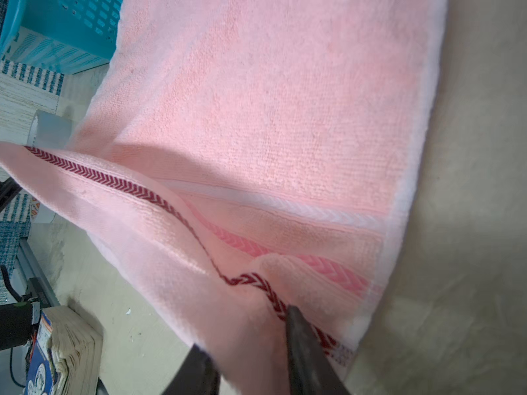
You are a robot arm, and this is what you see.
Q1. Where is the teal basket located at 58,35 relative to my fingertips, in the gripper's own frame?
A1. left by 23.7 cm, up by 12.9 cm and forward by 26.5 cm

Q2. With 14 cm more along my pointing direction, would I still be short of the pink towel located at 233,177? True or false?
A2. false

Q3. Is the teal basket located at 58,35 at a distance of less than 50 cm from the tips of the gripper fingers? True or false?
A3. true

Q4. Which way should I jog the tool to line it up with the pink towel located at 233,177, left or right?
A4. left

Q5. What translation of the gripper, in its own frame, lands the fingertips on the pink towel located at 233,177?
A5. left by 1.2 cm, up by 3.4 cm and forward by 6.6 cm

